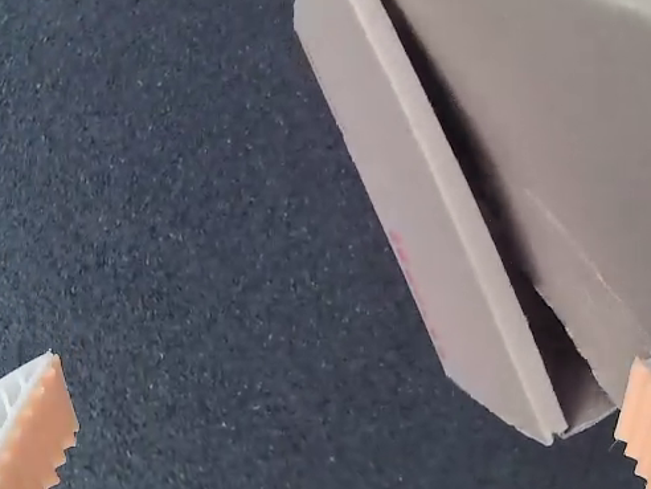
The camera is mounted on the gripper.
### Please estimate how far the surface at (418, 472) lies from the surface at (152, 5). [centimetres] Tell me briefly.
Roughly 18.0 cm.

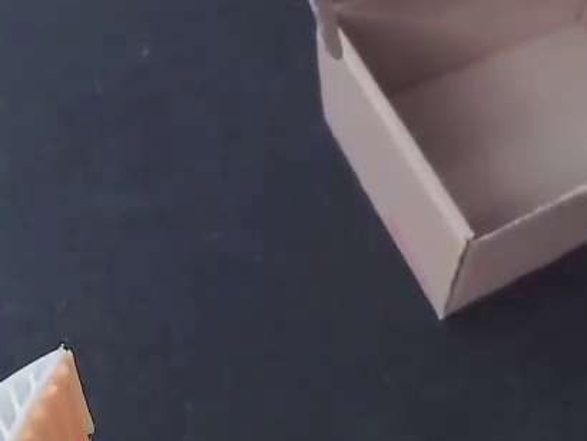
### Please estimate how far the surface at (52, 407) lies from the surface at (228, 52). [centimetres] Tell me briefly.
Roughly 35.1 cm.

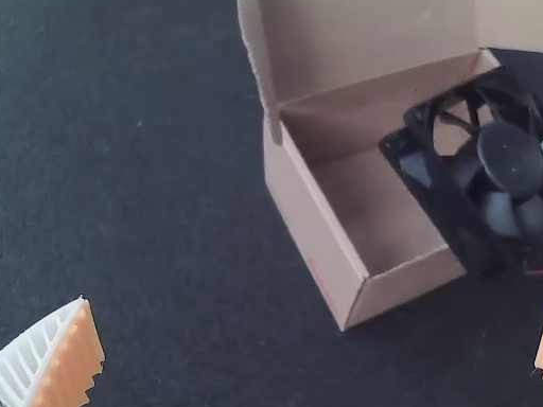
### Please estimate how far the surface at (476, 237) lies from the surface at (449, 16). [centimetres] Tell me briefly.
Roughly 18.1 cm.

